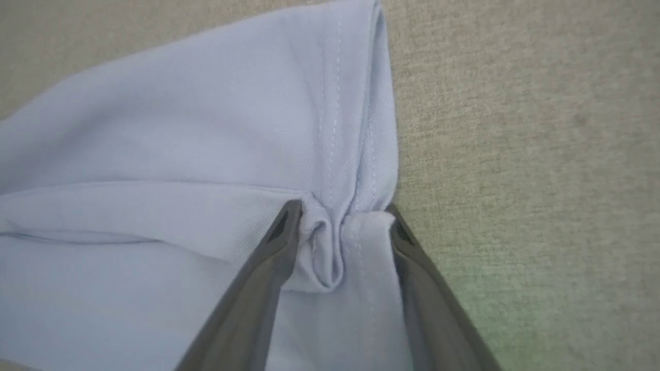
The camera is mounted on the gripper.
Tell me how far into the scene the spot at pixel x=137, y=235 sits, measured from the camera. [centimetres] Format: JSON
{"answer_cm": 12.7}
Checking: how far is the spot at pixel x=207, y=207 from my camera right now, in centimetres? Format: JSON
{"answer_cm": 12.0}
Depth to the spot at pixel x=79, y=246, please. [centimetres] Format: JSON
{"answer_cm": 14.0}
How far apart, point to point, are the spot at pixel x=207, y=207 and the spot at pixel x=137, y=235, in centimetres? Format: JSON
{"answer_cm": 4.3}
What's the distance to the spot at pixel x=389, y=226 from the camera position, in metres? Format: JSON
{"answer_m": 0.087}
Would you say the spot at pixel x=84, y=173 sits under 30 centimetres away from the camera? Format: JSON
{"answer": true}
